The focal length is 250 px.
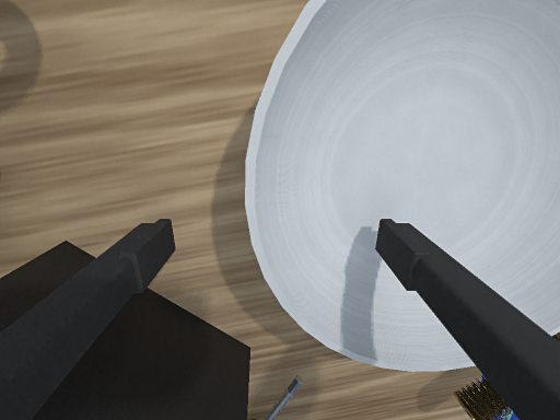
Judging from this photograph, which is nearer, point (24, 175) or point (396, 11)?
point (396, 11)

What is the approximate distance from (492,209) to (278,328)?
12.7 centimetres

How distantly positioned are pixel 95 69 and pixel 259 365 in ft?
0.55

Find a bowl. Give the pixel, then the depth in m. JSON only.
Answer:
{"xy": [412, 152], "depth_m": 0.110}

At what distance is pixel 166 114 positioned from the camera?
0.335ft

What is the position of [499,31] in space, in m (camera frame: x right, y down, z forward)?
(0.080, -0.066, 0.091)

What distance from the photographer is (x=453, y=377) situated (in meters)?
0.17

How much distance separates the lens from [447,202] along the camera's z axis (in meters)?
0.12

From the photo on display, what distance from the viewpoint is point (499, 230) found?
122mm

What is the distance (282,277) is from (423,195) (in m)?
0.08

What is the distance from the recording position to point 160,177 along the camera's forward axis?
11.0 cm

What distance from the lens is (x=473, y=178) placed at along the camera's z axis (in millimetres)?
116

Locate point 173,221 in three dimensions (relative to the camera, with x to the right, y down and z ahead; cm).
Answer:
(-5.0, 0.5, 11.7)

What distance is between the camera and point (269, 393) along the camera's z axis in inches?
6.19

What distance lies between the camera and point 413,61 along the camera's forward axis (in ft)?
0.32

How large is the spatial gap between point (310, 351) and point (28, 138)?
0.17 metres
